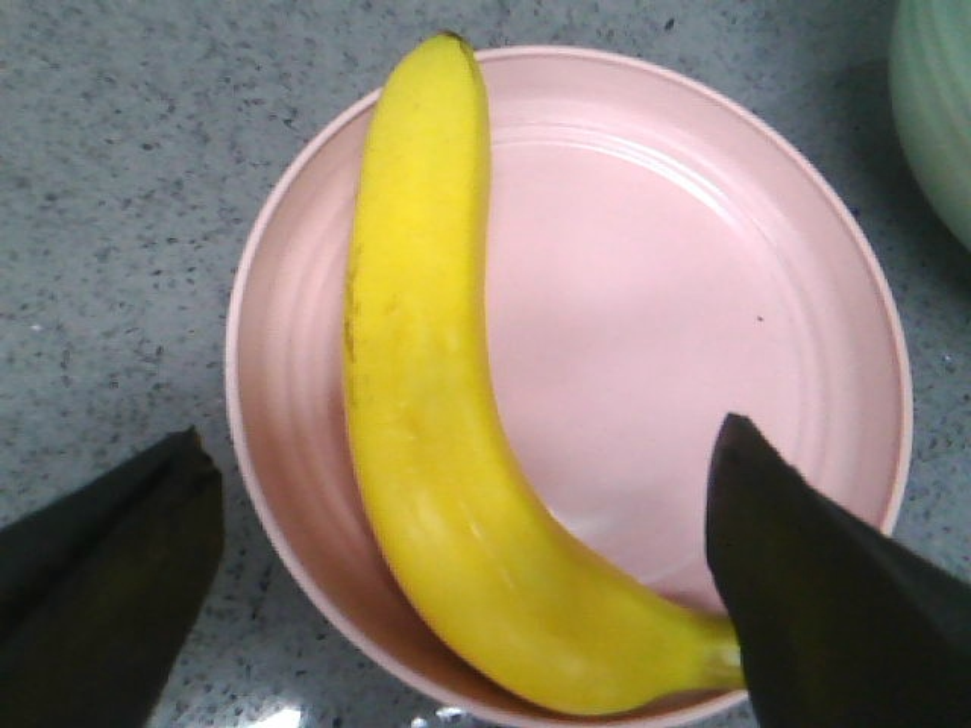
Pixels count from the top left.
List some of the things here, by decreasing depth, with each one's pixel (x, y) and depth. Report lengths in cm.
pink bowl: [663, 263], 24.2 cm
green bowl: [930, 43], 21.4 cm
yellow banana: [451, 510], 16.8 cm

